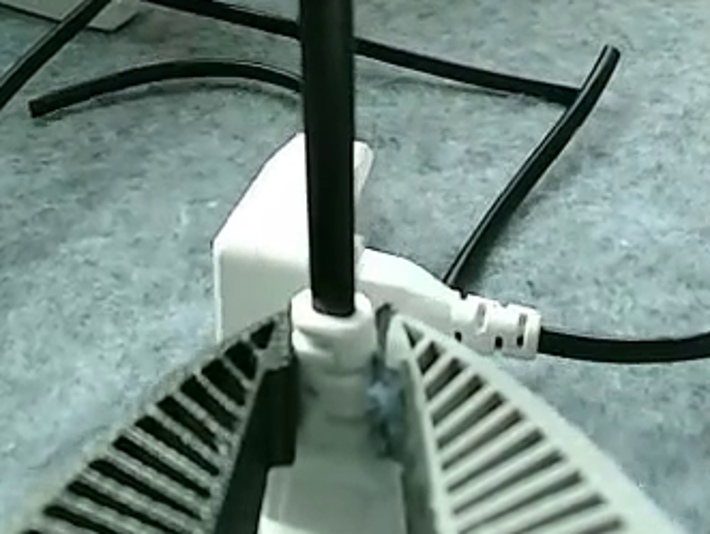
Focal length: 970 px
Looking at pixel [462, 526] and pixel [230, 359], the one further back is pixel [230, 359].
The depth of pixel [230, 419] is 4.2 inches.
Of pixel [687, 136] and pixel [560, 442], the more remote from the camera is pixel [687, 136].
